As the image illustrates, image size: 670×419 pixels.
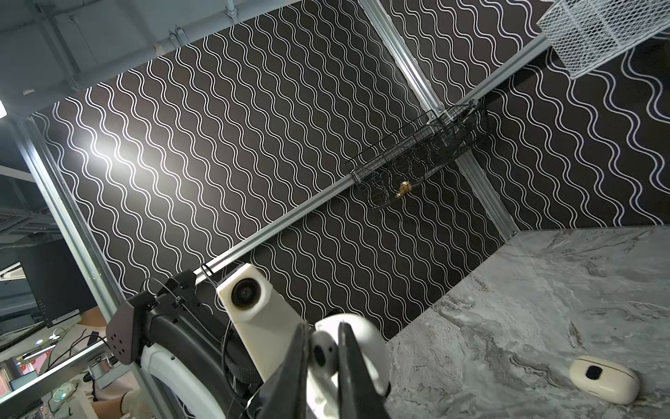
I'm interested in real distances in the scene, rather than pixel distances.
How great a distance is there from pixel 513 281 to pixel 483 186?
0.33 meters

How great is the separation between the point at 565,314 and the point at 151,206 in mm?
893

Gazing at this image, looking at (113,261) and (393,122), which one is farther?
(393,122)

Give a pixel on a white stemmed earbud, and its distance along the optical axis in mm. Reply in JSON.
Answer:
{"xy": [322, 354], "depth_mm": 75}

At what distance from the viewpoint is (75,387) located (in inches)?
26.23

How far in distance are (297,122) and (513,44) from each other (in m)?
0.55

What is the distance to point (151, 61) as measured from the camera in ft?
2.17

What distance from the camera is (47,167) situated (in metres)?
0.57

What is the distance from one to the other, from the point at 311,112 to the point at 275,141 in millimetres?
141

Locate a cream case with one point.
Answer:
[603, 378]

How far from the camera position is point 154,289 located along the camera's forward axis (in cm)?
58.8

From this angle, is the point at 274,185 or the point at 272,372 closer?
the point at 272,372

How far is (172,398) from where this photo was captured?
0.54 meters

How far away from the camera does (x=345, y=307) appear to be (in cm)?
65.3

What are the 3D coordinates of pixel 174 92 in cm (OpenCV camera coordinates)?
(-41.8, -29.5, 66.0)

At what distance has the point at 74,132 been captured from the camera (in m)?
0.61

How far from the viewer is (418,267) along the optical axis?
70.2cm

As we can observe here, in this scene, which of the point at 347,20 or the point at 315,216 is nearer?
the point at 315,216

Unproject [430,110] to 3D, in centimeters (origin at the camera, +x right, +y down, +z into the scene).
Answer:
(35.3, -28.6, 76.9)
